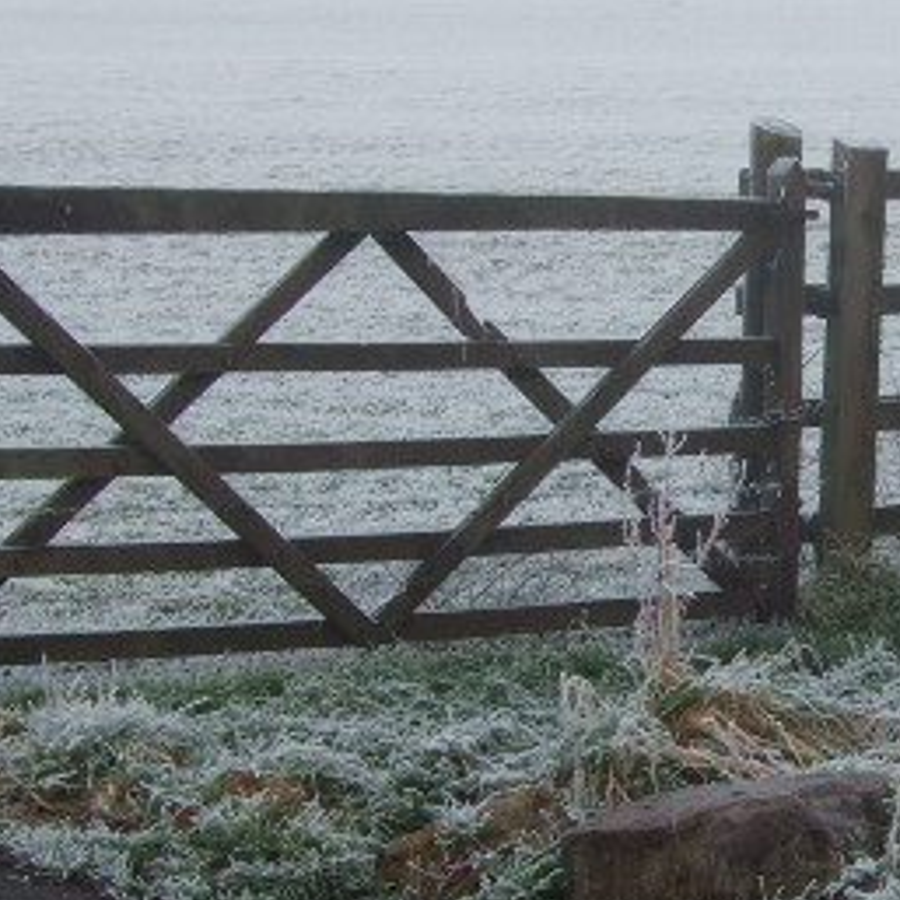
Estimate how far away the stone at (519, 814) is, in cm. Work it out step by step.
Endpoints: (478, 832), (561, 813)
Actual size ≈ 22.6 cm
Size in pixels = √((561 − 478)² + (832 − 813)²) = 85 px
Focal length ≈ 2450 px
Depth = focal length × actual size / size in pixels = 2450 × 22.6 / 85 = 651.4 cm
